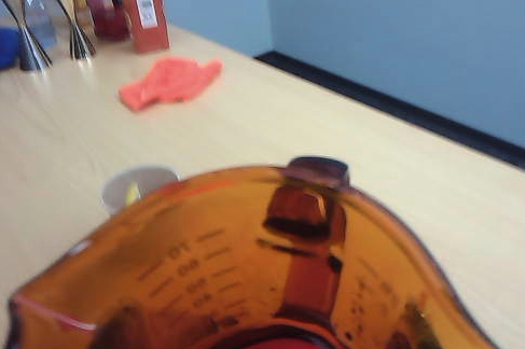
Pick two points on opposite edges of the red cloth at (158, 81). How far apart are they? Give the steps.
True size: about 18.1 cm
Edge pixels: (118, 90), (222, 69)
Size in the image = sqrt((222 - 118)^2 + (90 - 69)^2) = 106 px
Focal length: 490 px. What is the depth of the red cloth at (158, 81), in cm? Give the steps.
Distance from the camera = focal length * true size / size in the image = 490 * 18.1 / 106 = 83.7 cm
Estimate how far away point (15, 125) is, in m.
0.78
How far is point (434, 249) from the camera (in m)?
0.52
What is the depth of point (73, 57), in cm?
100.2
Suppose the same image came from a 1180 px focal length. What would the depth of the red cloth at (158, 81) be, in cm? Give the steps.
Distance from the camera = focal length * true size / size in the image = 1180 * 18.1 / 106 = 201.5 cm
